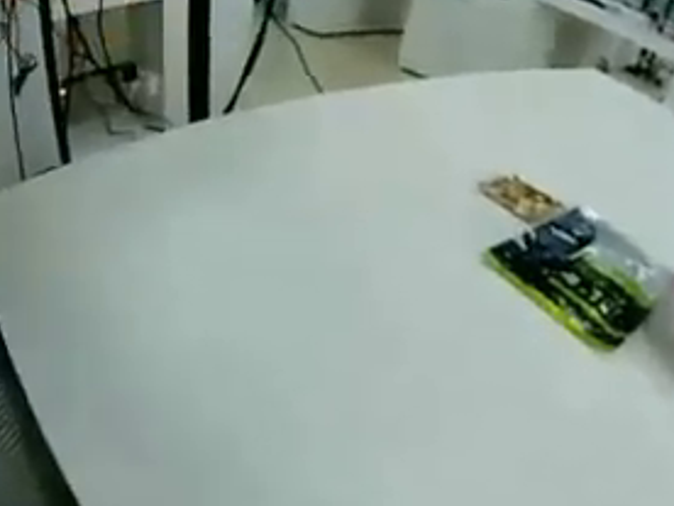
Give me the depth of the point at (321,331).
The depth is 299 millimetres.
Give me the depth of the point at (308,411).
The depth is 252 millimetres.
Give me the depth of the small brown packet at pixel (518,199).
The depth is 455 millimetres.
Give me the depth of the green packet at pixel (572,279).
The depth is 362 millimetres.
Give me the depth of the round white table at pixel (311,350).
The depth is 286 millimetres.
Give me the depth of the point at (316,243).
The depth is 366 millimetres.
